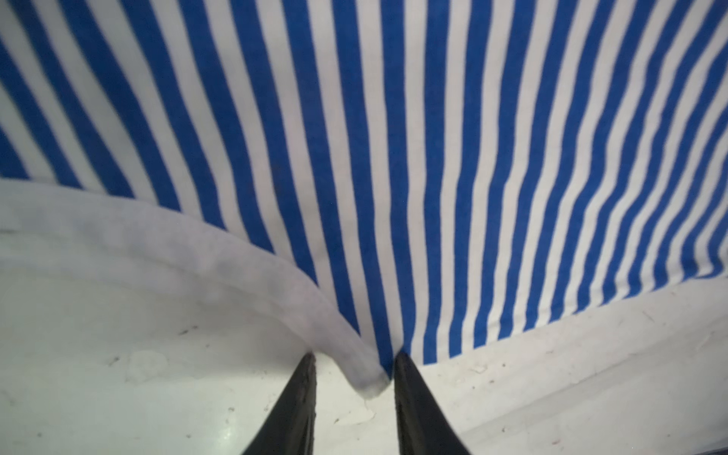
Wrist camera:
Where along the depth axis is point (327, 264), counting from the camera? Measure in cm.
It's 7.6 centimetres away.
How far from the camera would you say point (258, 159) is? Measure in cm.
That's 6.2 centimetres.
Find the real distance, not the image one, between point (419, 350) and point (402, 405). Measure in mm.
I'd say 19 millimetres.
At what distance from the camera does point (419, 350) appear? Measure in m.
0.094 metres or so.
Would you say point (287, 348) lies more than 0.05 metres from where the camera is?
yes
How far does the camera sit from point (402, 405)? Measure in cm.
Roughly 8.1 centimetres from the viewpoint.
